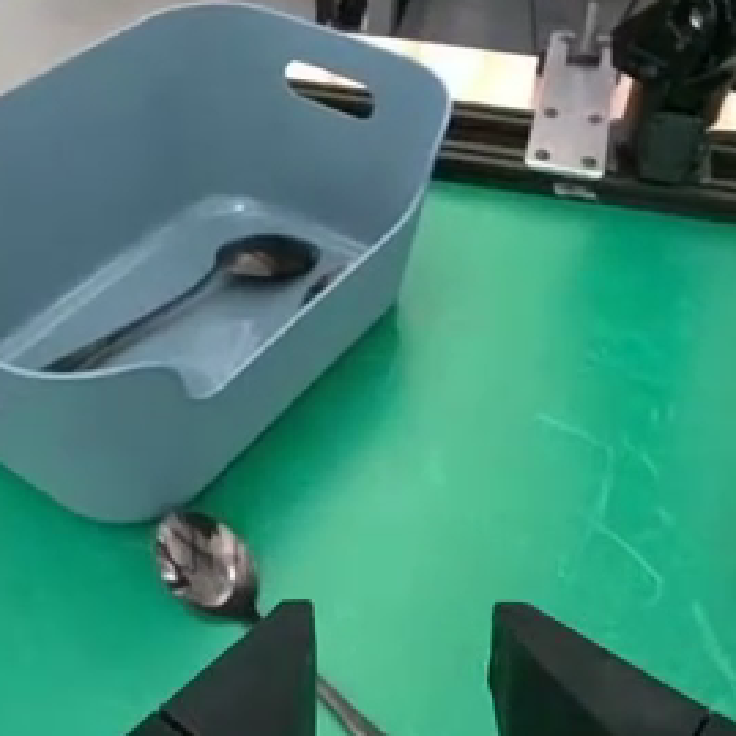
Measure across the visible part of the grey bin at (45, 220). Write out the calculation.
Physical span ≈ 20.1 cm
Opposite edges: (58, 70), (300, 392)
Apparent span = sqrt((300 - 58)^2 + (392 - 70)^2) = 403 px
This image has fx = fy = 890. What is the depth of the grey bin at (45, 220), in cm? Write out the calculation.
Distance = focal length * physical span / apparent span = 890 * 20.1 / 403 = 44.4 cm
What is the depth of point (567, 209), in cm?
55.5
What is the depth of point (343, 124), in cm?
48.0
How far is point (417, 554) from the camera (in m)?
0.40
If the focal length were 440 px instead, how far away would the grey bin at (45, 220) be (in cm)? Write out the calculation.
Distance = focal length * physical span / apparent span = 440 * 20.1 / 403 = 21.9 cm
